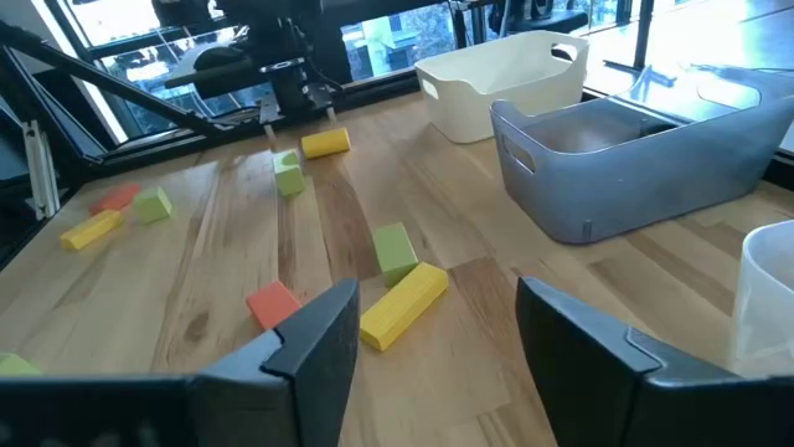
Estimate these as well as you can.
Prompt: Which way must the red block at <274, 304> move to reach the yellow block at <410, 298>, left or right?
A: left
B: right
Response: B

Prompt: Based on the image, is the yellow block at <410, 298> less than 50 mm across?
A: No
B: Yes
Response: B

